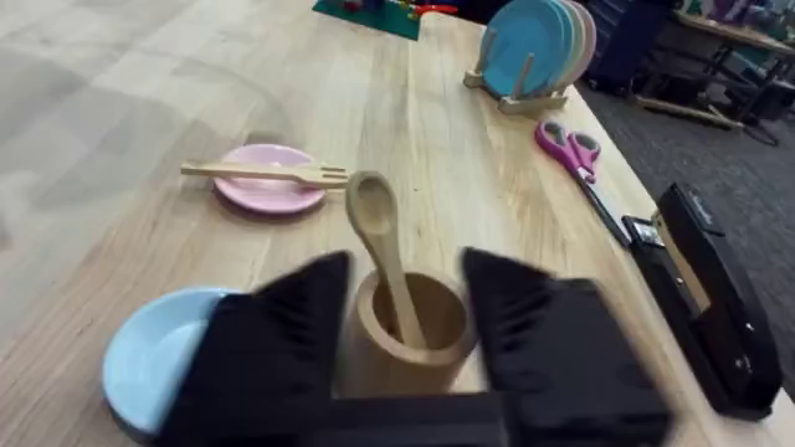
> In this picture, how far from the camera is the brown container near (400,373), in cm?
Somewhere near 19.0 cm.
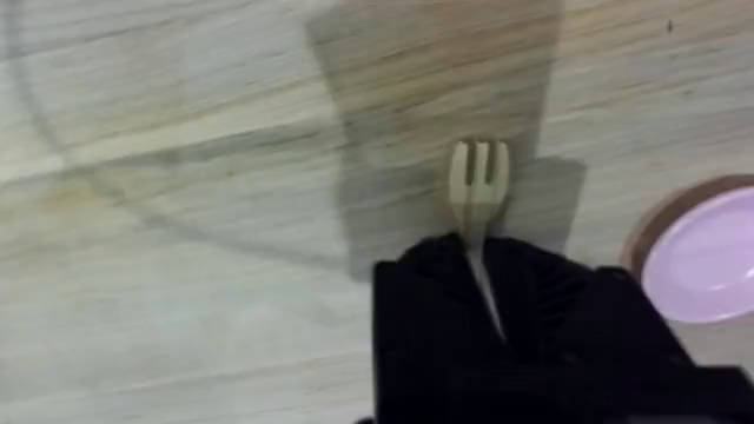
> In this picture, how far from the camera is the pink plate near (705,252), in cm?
Somewhere near 20.8 cm.
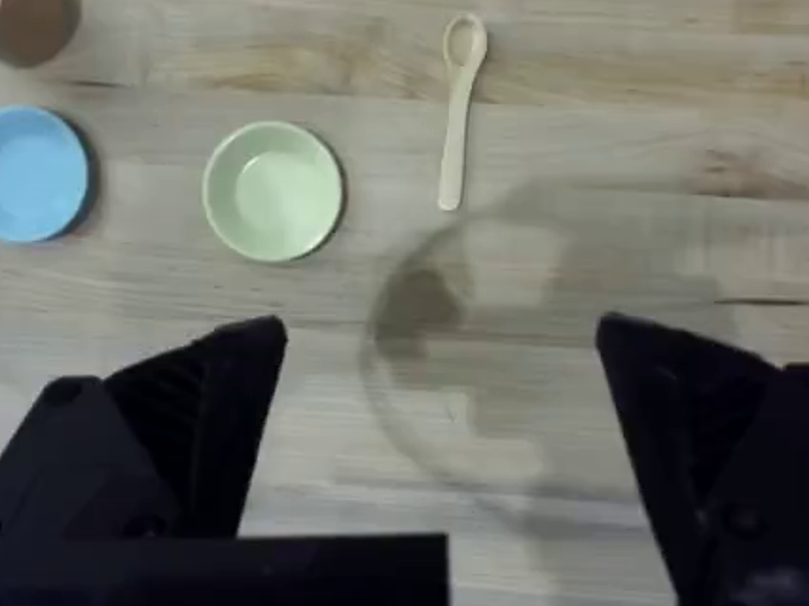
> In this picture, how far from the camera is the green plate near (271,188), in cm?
Somewhere near 39.8 cm.
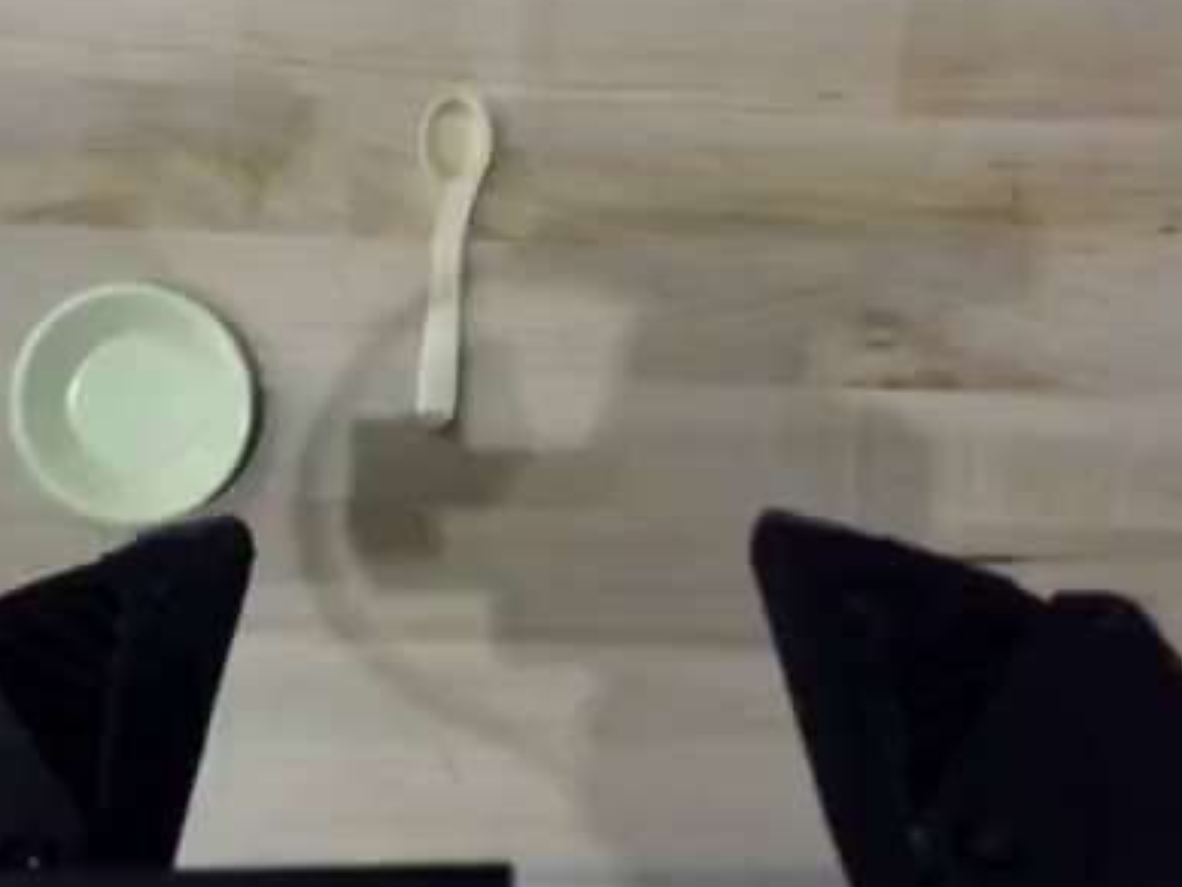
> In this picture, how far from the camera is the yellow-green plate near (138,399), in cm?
Somewhere near 37.3 cm.
